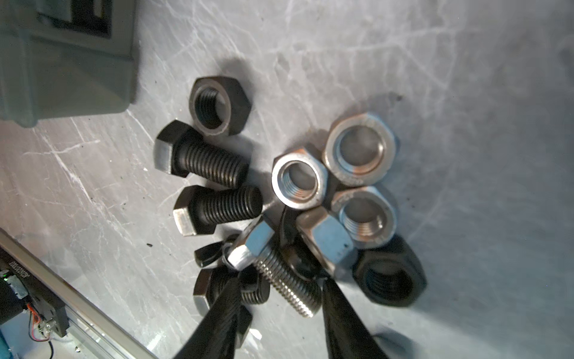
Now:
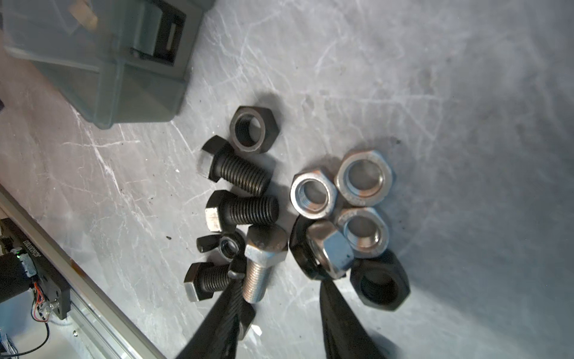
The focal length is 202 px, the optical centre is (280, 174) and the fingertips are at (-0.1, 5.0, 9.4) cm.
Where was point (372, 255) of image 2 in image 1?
[377, 244]
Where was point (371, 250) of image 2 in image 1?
[375, 238]
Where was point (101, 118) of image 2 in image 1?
[21, 113]
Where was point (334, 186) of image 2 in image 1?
[323, 165]
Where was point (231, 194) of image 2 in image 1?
[205, 189]
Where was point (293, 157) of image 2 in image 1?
[272, 136]
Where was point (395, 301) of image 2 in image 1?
[409, 294]
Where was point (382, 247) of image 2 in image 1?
[388, 234]
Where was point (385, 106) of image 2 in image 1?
[379, 52]
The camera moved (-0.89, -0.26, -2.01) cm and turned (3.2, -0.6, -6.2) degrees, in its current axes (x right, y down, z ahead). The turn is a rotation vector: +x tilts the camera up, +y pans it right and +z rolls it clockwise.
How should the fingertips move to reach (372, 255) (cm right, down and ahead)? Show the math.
Same point in image 1: (377, 244)
Lens distortion: small, but non-square pixels can throw off triangulation
Estimated depth ≈ 9.4 cm
Right of the camera ≈ 4.3 cm
Down from the camera ≈ 3.6 cm
From the fingertips = (right, down, depth) − fingertips = (4.3, 3.6, 9.4) − (-0.1, 5.0, 9.4) = (4.4, -1.4, 0.0) cm
Would closing now pinch that exact spot? maybe
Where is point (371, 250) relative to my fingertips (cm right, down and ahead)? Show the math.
Same point in image 1: (375, 238)
Lens distortion: small, but non-square pixels can throw off triangulation
Estimated depth ≈ 9.4 cm
Right of the camera ≈ 4.2 cm
Down from the camera ≈ 3.3 cm
From the fingertips = (right, down, depth) − fingertips = (4.2, 3.3, 9.4) − (-0.1, 5.0, 9.4) = (4.3, -1.7, 0.0) cm
Would closing now pinch that exact spot? maybe
